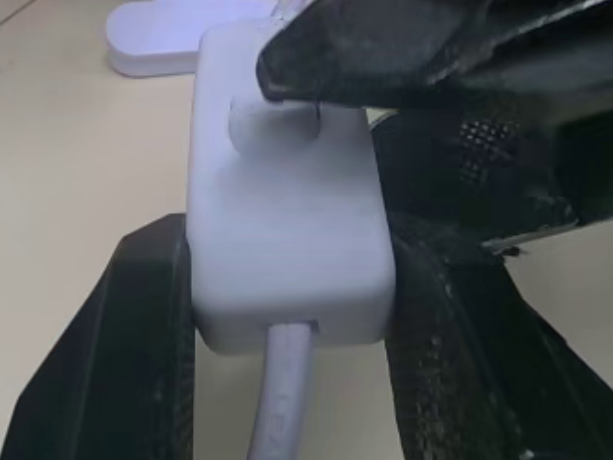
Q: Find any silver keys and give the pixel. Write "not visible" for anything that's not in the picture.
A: not visible
Q: Point to a switch, then give the depth in millimeters. Write "not visible" for anything that's not in the picture.
A: x=291, y=216, 84 millimeters
Q: What's the camera depth reading for the point at x=260, y=249? In millimeters, please.
A: 82 millimeters
